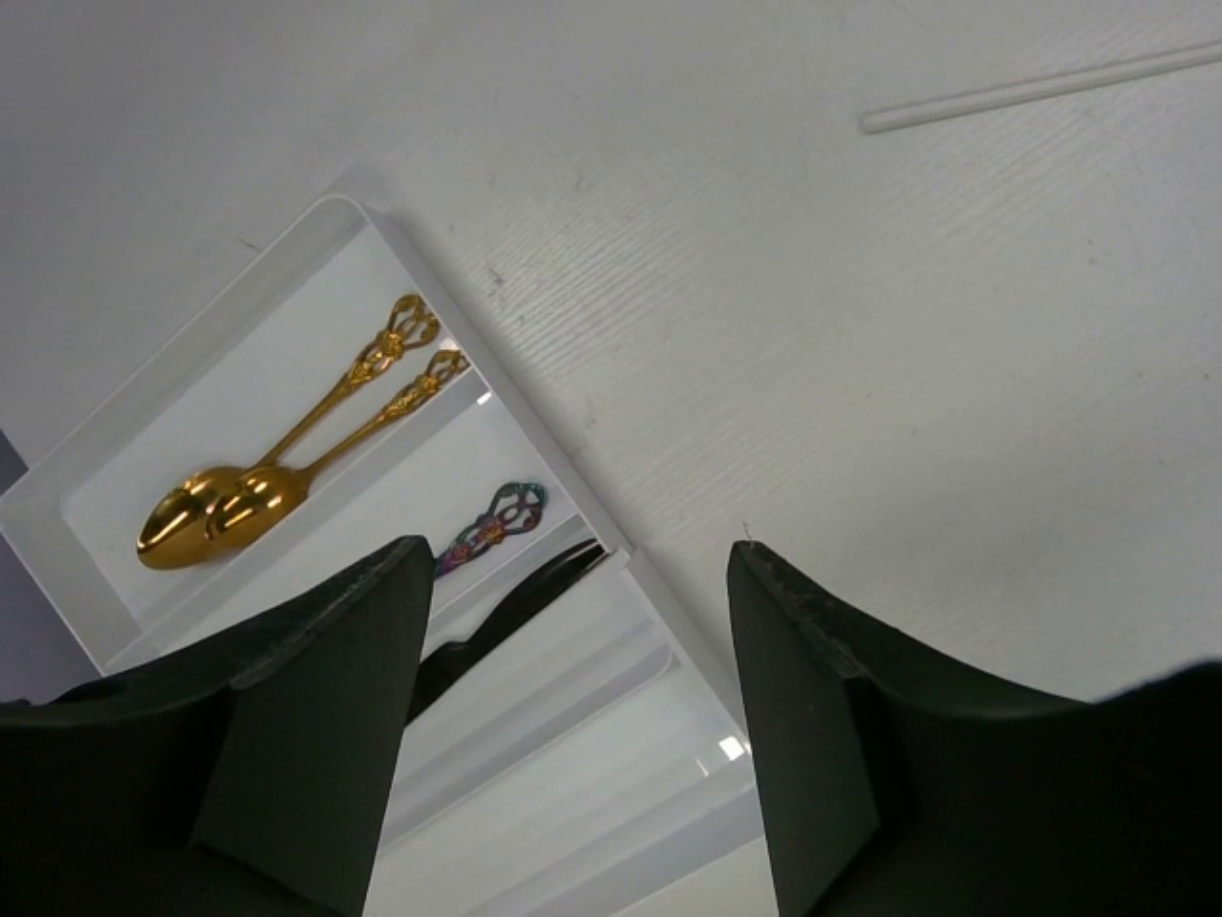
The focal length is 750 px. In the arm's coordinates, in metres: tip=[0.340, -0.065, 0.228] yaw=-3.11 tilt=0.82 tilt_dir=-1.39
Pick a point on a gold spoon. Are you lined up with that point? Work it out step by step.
Gold spoon: at (172, 543)
Where the gripper would land if it went straight down: (666, 475)
Gap right in the image ~ -0.249 m
Gap up in the image ~ -0.036 m
Image right, in the arm's axes = (cos(yaw), sin(yaw)) = (cos(-3.11), sin(-3.11)) = (-1.000, -0.032)
Image up, in the arm's axes = (-sin(yaw), cos(yaw)) = (0.032, -1.000)
Move = gap right * image right + gap up * image up = -0.249 * (-1.000, -0.032) + (-0.036) * (0.032, -1.000) = (0.248, 0.044) m
New position = tip + move = (0.340, -0.065) + (0.248, 0.044) = (0.588, -0.021) m
Distance to move = sqrt(0.248**2 + 0.044**2) = 0.252 m
Lined up (within 0.02 m)? 0.252 >= 0.02, so no
